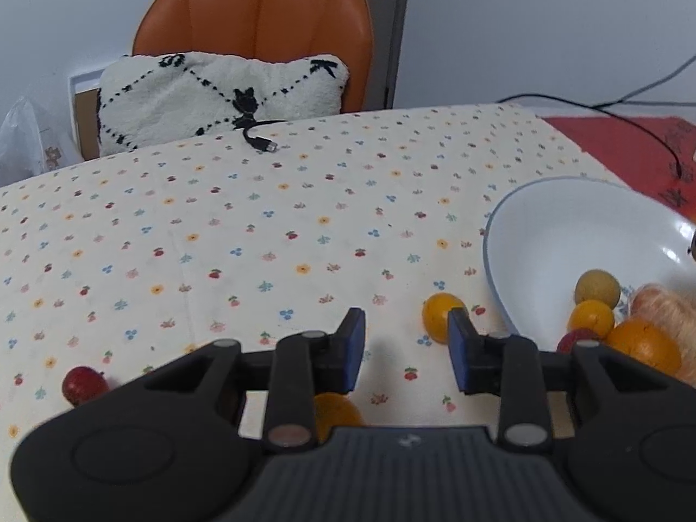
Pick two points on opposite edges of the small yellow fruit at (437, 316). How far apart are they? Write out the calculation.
Real span ≈ 2.4 cm
Edge pixels: (428, 334), (451, 294)
Apparent span = √((451 - 428)² + (334 - 294)²) = 46 px
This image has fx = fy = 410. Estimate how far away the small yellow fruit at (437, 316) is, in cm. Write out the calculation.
Depth = focal length × real span / apparent span = 410 × 2.4 / 46 = 21.4 cm
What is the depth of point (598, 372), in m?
0.077
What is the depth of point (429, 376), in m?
0.188
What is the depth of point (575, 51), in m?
0.931
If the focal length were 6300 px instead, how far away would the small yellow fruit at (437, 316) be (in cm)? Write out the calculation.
Depth = focal length × real span / apparent span = 6300 × 2.4 / 46 = 328.7 cm
